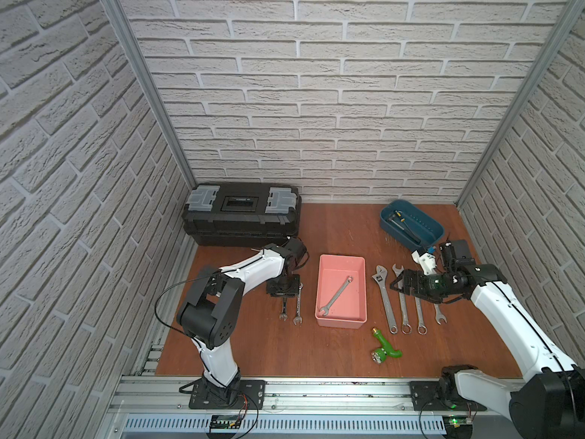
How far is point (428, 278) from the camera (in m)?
0.709
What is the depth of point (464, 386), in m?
0.632
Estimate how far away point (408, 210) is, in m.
1.165
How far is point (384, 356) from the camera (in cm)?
79.8
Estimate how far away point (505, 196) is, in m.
0.977
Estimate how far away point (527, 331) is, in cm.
45.8
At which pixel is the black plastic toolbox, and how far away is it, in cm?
(272, 214), 96.1 cm
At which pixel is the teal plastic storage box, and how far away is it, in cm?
(419, 232), 114.2 cm
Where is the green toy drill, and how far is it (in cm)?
(379, 356), 79.2 cm
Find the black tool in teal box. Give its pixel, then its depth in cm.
(396, 216), 117.0 cm
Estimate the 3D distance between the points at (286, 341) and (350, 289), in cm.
27.7
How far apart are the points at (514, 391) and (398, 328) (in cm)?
41.0
